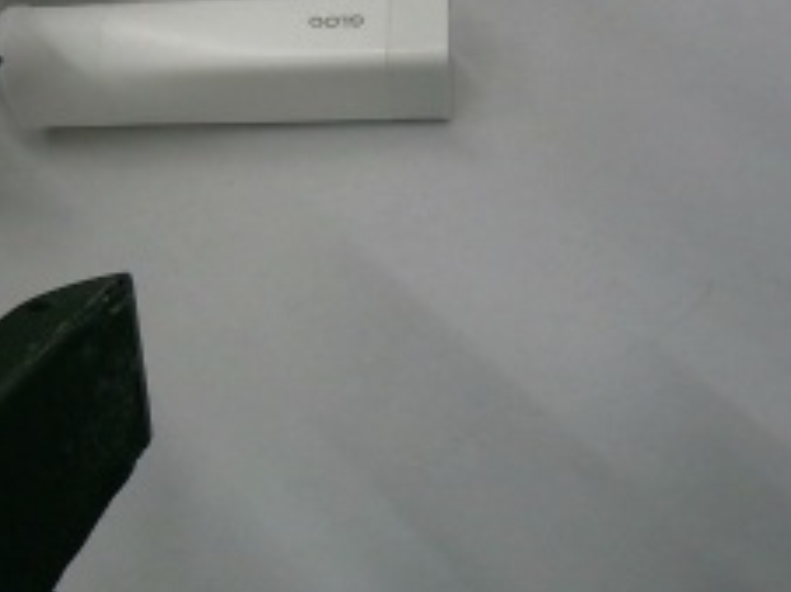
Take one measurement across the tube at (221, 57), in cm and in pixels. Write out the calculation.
Physical size ≈ 2.3 cm
Endpoints: (220, 1), (224, 120)
Size in pixels = √((224 - 220)² + (120 - 1)²) = 119 px
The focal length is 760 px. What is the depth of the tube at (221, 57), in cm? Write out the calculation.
Distance = focal length · physical size / size in pixels = 760 · 2.3 / 119 = 14.7 cm
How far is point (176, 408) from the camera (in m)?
0.13
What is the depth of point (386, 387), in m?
0.13
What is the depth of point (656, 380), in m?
0.13
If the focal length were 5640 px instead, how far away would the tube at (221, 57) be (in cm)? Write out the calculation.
Distance = focal length · physical size / size in pixels = 5640 · 2.3 / 119 = 109.0 cm
